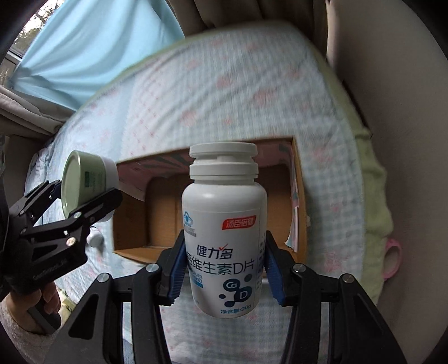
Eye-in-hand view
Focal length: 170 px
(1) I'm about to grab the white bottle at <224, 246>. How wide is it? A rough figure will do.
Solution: Close to 5 centimetres.
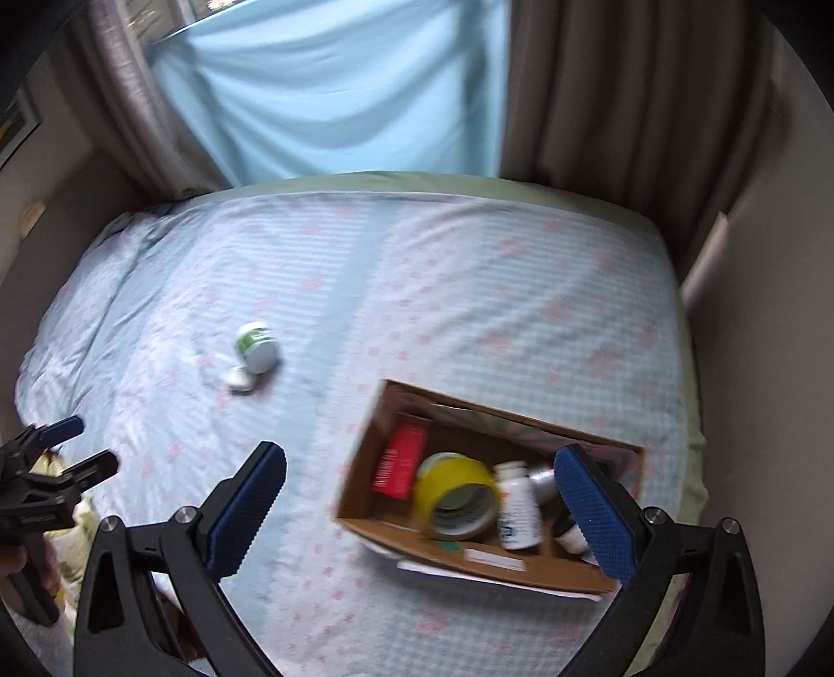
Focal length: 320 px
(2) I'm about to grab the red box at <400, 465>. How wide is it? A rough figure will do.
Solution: Close to 4 centimetres.
